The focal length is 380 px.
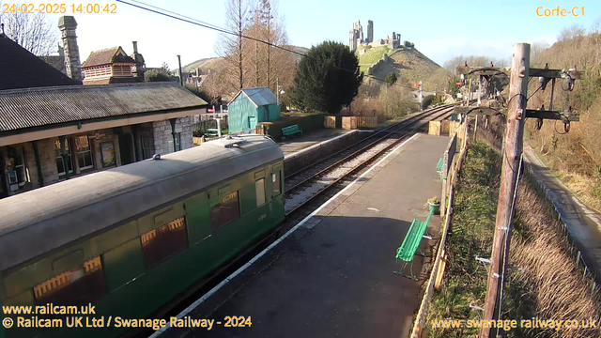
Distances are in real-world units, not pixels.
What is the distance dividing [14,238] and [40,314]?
100 centimetres

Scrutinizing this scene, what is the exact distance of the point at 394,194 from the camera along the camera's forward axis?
44.7 feet

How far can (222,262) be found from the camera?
8.09 metres

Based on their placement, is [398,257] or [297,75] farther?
[297,75]

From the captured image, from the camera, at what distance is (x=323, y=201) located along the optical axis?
1408 cm

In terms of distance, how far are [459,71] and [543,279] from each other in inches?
195

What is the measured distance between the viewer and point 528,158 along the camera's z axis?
2992cm

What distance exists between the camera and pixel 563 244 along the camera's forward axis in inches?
536

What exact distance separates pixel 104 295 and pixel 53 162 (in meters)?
8.52

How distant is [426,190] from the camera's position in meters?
14.2

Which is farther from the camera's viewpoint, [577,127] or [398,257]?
[577,127]

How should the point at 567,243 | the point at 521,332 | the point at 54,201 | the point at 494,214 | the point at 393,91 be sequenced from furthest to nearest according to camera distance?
the point at 393,91
the point at 567,243
the point at 494,214
the point at 521,332
the point at 54,201

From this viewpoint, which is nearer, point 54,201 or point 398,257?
point 54,201

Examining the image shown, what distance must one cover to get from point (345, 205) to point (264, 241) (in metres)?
3.52

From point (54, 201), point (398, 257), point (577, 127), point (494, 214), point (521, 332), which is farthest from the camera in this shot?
point (577, 127)

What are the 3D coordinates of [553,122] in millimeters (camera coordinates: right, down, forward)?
(17493, -3213, 26312)

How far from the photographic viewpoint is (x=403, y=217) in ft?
37.4

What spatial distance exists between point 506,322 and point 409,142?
783 inches

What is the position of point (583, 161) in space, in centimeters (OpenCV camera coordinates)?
(1670, -47, 2245)

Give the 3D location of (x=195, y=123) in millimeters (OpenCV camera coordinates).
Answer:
(-8149, -3544, 29625)

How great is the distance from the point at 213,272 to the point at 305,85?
28.4 metres

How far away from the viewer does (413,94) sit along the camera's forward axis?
197ft

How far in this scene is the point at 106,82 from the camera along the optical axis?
23672 mm
